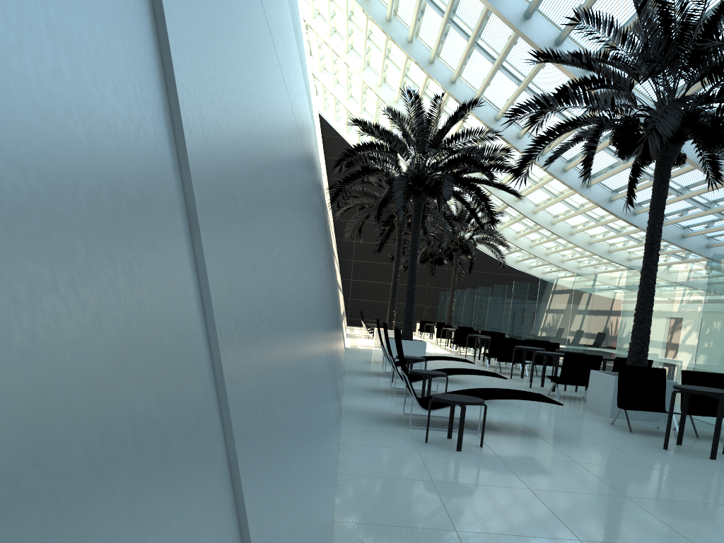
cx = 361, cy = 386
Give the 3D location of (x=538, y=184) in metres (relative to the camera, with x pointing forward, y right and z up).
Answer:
(23.70, 6.78, 7.77)

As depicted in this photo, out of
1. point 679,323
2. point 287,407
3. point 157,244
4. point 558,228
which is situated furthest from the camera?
point 558,228

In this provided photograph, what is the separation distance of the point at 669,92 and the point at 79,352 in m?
9.67

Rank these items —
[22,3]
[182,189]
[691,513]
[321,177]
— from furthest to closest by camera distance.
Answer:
1. [321,177]
2. [691,513]
3. [182,189]
4. [22,3]

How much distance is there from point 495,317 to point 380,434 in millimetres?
17758

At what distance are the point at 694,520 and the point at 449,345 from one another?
74.6ft

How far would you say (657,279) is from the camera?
11998 mm

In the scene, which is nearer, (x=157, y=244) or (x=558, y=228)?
(x=157, y=244)

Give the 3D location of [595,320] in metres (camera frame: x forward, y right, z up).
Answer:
(14.84, 5.63, 1.58)

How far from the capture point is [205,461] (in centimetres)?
116

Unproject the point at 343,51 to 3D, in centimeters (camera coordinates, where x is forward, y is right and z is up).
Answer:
(2604, -79, 1415)

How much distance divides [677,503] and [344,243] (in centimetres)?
3602

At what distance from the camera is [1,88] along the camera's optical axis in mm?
597

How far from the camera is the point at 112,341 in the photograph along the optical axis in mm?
790

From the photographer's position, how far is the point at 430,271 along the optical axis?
120ft

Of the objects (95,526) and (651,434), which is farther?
(651,434)

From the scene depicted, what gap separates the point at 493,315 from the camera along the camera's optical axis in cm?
2360

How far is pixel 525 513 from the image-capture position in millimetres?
4498

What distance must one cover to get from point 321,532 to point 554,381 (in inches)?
374

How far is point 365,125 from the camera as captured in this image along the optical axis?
49.5ft

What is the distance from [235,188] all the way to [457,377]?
12.2 metres

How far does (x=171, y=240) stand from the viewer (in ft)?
3.71

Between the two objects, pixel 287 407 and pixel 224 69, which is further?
pixel 287 407
